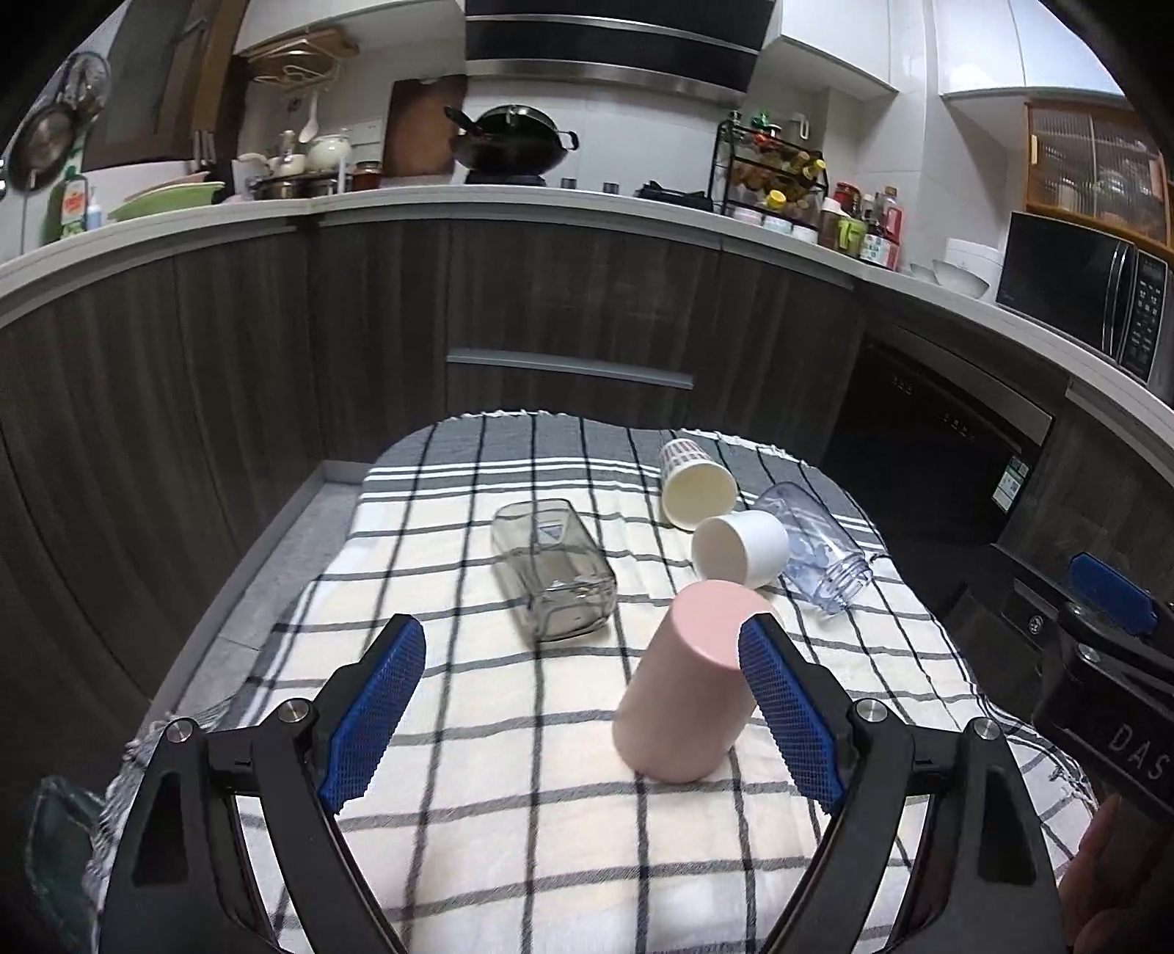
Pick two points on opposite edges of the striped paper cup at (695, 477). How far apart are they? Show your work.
Real size ≈ 6.5 cm
Edge pixels: (660, 495), (721, 465)
Size in the image = √((721 - 660)² + (495 - 465)²) = 68 px
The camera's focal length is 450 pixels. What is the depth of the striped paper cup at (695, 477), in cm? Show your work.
Distance = focal length × real size / size in the image = 450 × 6.5 / 68 = 43.0 cm
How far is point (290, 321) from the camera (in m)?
0.853
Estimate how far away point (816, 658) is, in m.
0.310
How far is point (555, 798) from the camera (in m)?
0.207
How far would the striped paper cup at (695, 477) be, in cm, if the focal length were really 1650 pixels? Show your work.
Distance = focal length × real size / size in the image = 1650 × 6.5 / 68 = 157.7 cm
